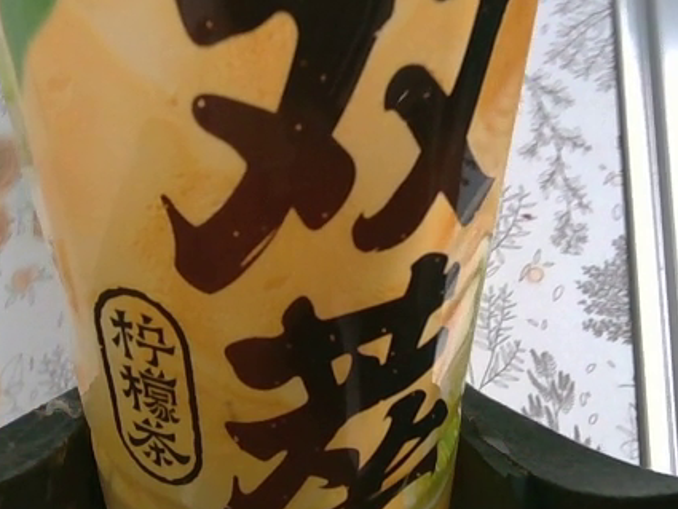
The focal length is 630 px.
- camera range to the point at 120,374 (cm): 6.6
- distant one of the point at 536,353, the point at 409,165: point at 536,353
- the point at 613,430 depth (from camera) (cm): 31.7
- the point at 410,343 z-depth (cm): 7.0
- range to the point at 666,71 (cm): 34.3
